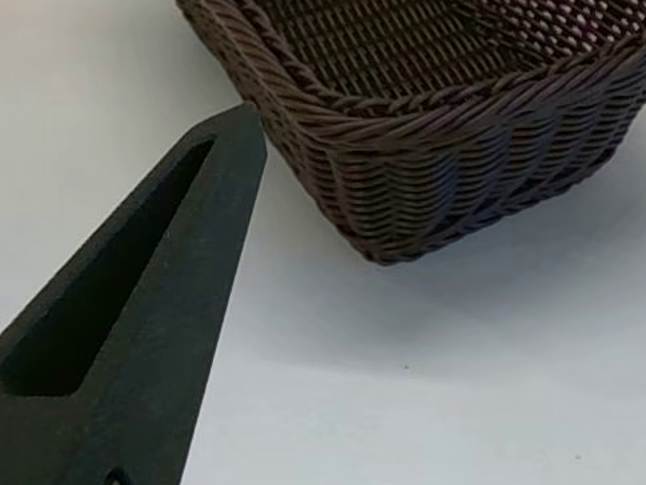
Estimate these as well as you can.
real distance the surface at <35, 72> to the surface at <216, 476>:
31.3 cm.
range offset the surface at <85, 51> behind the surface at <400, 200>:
19.5 cm.
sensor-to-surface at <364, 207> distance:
39.2 cm.
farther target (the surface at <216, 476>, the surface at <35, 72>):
The surface at <35, 72>.
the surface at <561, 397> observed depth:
36.6 cm.
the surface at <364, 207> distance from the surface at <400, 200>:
1.7 cm.
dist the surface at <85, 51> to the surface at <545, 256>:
33.0 cm.
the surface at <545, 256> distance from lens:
42.2 cm.
